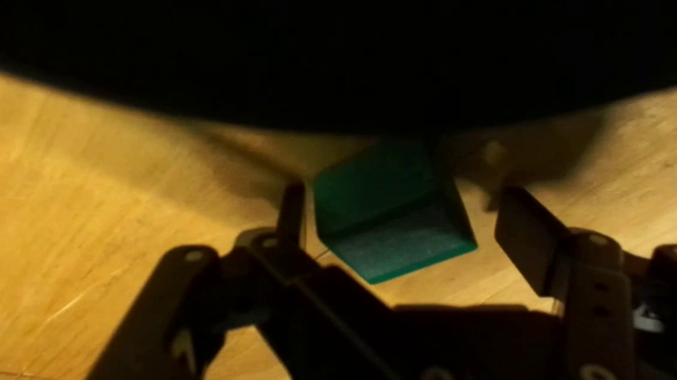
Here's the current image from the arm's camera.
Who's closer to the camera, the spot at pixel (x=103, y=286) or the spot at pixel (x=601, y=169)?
The spot at pixel (x=601, y=169).
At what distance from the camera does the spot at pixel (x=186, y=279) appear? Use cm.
10 centimetres.
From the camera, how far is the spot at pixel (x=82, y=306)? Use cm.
20 centimetres.
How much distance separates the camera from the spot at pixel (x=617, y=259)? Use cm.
11 centimetres.
